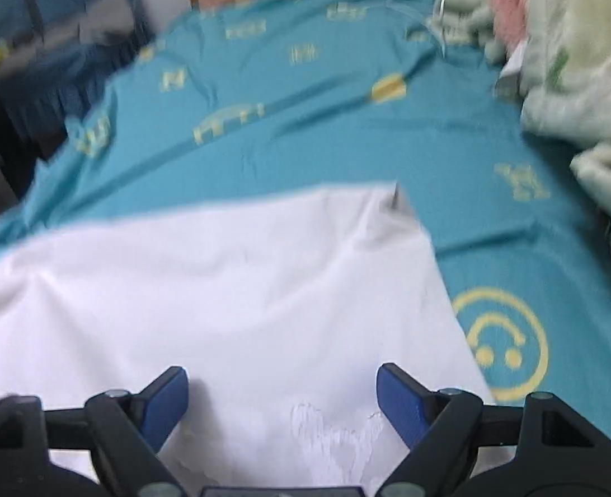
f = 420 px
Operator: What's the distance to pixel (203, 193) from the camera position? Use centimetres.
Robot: 35 centimetres
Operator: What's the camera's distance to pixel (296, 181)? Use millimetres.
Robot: 345 millimetres
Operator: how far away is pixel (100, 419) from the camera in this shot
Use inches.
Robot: 3 inches
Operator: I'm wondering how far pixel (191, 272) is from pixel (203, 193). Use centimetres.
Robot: 13 centimetres
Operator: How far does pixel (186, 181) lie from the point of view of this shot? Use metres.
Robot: 0.36 metres
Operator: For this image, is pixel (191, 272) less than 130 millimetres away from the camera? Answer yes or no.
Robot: no
